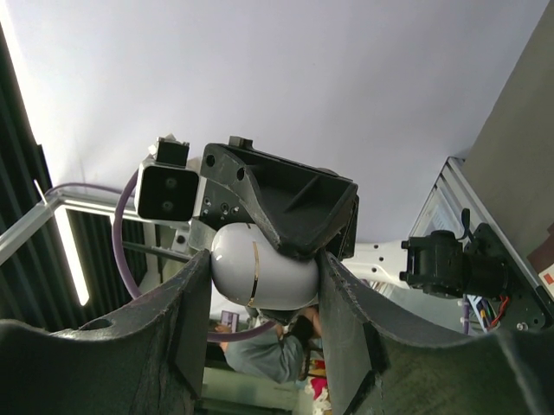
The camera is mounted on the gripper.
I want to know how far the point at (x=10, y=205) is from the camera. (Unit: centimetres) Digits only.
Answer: 221.7
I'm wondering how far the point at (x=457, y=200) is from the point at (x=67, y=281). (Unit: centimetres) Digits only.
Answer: 298.9
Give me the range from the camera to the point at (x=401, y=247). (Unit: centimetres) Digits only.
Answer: 49.2
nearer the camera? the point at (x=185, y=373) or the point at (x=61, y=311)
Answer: point at (x=185, y=373)
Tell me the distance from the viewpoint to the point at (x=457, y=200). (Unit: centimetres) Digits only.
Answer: 66.7
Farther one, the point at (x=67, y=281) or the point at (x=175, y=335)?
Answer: point at (x=67, y=281)
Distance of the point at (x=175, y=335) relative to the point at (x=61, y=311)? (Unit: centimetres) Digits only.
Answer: 338.5
